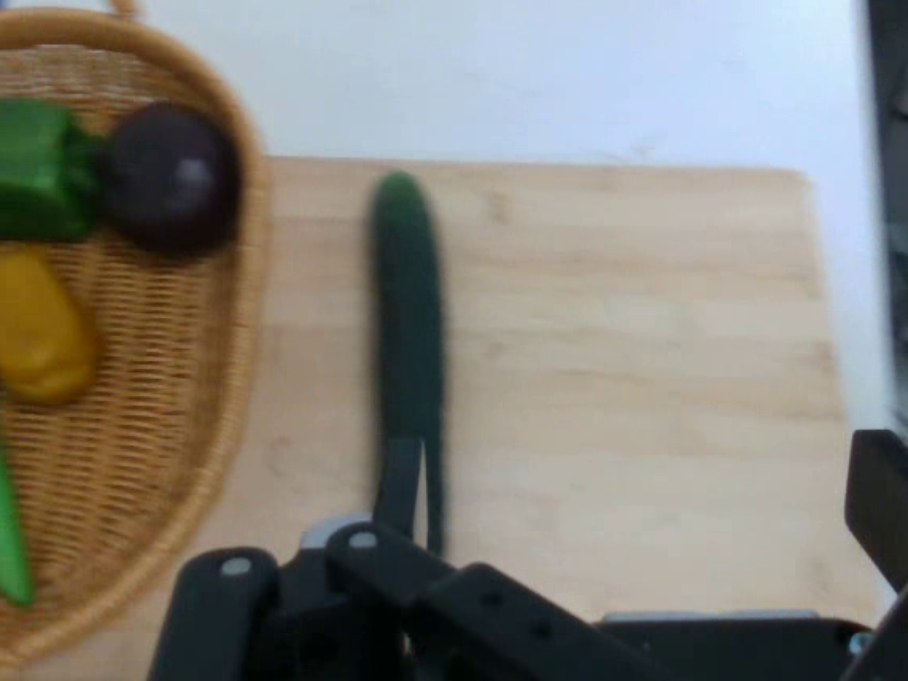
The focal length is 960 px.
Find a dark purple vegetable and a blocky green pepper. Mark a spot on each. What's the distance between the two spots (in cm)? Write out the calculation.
Dark purple vegetable: at (170, 166), depth ≈ 50.1 cm
Blocky green pepper: at (34, 182), depth ≈ 50.8 cm
Offset in the image plane ≈ 7.4 cm
Depth offset = 50.8 - 50.1 = 0.7 cm
Total distance = √(offset in the image plane² + depth offset²) = √(7.4² + 0.7²) = 7.4 cm
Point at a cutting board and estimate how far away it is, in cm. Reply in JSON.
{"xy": [648, 436], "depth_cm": 52.1}
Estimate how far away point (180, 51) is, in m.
0.543
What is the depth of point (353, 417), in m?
0.523
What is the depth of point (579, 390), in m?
0.532
